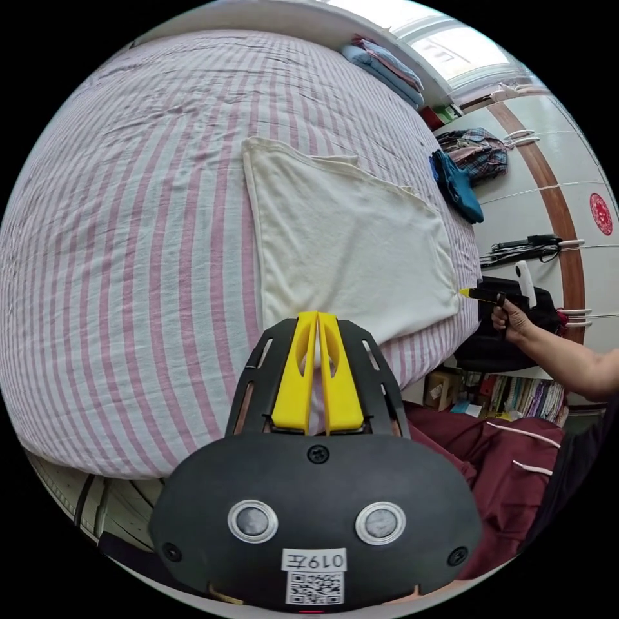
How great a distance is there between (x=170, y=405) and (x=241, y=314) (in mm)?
133

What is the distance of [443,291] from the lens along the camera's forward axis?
1.286 feet

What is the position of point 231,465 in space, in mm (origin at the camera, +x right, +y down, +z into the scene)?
(-25, 47, 40)

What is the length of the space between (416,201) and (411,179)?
0.118 m

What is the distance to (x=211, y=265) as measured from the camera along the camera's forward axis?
178 millimetres

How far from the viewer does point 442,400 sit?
4.168 ft

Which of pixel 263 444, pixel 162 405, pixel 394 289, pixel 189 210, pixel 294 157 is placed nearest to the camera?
pixel 263 444

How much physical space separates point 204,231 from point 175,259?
4.6cm

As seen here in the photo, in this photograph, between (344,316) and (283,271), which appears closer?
(283,271)

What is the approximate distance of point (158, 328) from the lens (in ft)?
0.487

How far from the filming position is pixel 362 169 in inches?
11.42

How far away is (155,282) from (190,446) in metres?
0.191

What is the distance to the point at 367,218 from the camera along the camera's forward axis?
0.272 metres

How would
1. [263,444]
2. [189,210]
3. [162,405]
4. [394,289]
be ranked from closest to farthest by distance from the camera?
[263,444] < [162,405] < [189,210] < [394,289]

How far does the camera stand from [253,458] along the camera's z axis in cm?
4.4

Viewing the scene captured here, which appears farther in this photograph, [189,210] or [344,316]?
[344,316]

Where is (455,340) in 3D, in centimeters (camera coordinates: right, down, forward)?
(43.7, 8.4, 44.3)

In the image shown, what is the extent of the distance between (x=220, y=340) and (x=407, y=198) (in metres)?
0.464

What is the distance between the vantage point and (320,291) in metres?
0.224

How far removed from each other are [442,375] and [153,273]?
1.952 metres

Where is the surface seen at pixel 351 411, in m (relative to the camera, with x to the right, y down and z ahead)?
(0.016, 0.039, 0.064)

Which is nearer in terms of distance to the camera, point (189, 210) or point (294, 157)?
point (189, 210)

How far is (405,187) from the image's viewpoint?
1.141 ft
